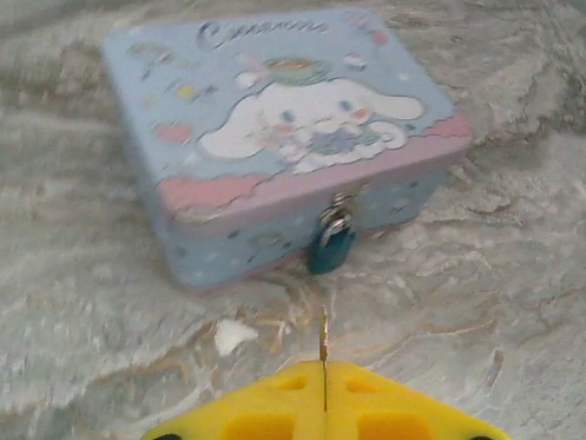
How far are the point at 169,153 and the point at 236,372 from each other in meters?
0.110

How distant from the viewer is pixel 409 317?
0.264m

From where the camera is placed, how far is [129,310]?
23.7 centimetres

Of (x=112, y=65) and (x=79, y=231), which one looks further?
(x=79, y=231)

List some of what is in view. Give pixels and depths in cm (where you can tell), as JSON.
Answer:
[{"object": "light-blue cartoon-printed tin box", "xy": [277, 109], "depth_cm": 23.3}, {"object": "tiny dark bluish padlock", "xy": [333, 249], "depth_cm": 25.2}, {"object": "key", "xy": [324, 339]}]

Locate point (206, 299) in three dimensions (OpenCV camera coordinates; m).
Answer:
(-0.045, 0.042, 0.249)

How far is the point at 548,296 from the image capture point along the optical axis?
29.1 centimetres

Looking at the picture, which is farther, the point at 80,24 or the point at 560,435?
the point at 80,24

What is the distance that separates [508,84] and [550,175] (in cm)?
11.3

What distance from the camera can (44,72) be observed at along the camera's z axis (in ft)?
1.047

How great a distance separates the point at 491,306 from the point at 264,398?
0.793 feet

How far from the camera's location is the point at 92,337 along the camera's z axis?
0.743ft

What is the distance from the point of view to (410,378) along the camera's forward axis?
24.4 cm

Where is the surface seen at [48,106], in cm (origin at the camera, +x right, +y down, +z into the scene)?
(-15.6, -7.3, 30.3)

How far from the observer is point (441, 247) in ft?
0.980

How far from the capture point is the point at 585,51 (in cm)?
49.6

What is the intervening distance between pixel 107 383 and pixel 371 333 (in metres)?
0.135

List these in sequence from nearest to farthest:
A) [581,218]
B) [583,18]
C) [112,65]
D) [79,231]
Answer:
[112,65] → [79,231] → [581,218] → [583,18]
